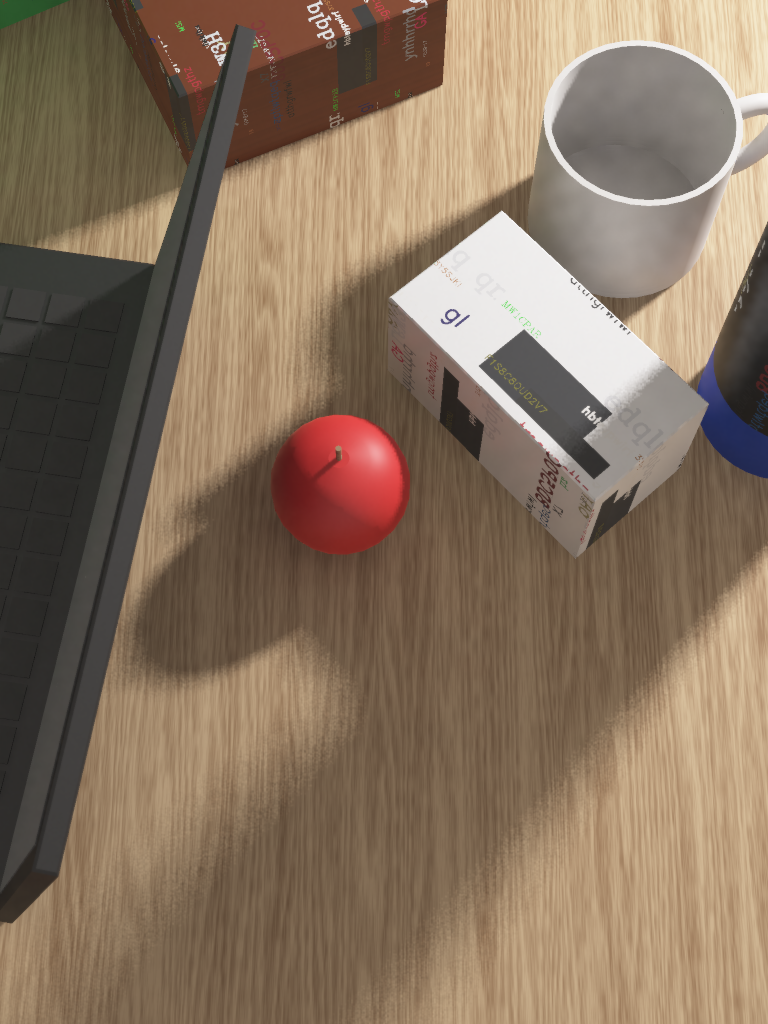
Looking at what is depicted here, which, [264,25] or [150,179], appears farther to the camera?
[150,179]

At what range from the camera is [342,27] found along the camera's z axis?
2.361 ft

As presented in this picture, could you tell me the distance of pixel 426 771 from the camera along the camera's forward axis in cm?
65.5

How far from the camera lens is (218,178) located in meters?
0.540

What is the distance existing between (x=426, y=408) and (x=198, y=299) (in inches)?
4.93

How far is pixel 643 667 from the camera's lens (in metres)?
0.673

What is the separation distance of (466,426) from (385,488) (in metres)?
0.062

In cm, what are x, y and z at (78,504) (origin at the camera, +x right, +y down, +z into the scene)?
(-13.8, -0.3, 68.8)

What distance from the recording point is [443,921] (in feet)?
2.072

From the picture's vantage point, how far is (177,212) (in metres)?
0.627

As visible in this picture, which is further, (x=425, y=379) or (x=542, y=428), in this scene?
(x=425, y=379)

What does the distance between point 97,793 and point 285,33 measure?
36.1 cm

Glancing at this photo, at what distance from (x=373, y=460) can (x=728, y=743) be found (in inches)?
7.75

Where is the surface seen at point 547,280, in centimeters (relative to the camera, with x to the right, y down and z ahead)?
(7.2, -10.1, 66.7)

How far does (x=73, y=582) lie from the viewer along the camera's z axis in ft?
2.211

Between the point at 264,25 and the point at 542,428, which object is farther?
the point at 264,25

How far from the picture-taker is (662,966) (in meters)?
0.625

